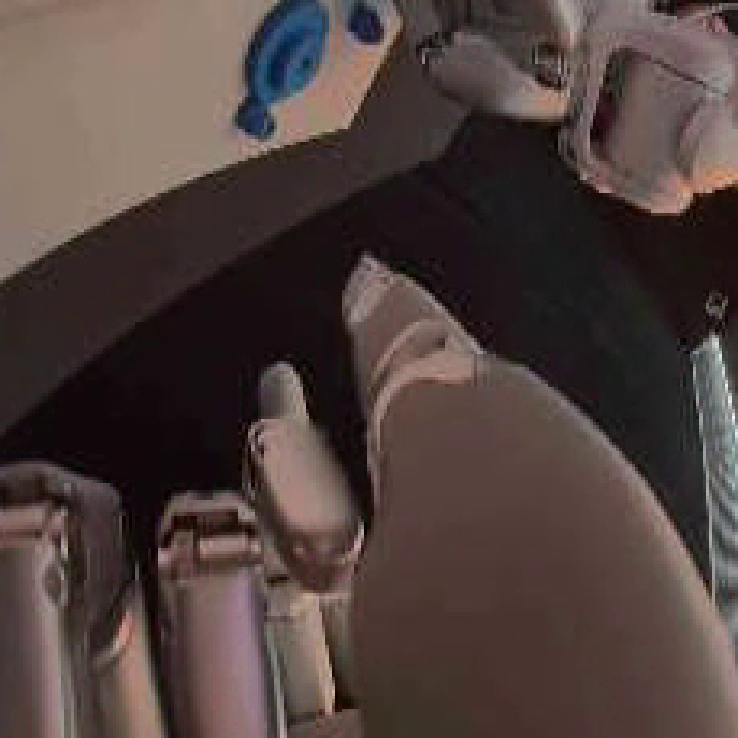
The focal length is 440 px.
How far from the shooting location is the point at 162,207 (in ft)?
0.914

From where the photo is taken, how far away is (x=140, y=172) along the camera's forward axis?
0.233 metres

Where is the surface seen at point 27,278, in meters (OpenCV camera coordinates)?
(-0.189, -0.046, 0.201)

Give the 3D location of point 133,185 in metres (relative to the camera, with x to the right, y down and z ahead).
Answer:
(-0.140, -0.091, 0.236)

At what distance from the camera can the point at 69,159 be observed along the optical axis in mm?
179

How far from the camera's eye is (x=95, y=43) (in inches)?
5.92

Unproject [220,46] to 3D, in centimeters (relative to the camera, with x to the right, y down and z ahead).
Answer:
(-8.3, -14.5, 21.6)

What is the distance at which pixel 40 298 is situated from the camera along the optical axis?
220 millimetres

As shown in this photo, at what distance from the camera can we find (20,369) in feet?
0.776

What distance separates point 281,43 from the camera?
24.0 cm

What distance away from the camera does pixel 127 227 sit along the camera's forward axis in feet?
0.843

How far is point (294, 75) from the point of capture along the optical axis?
0.847 feet
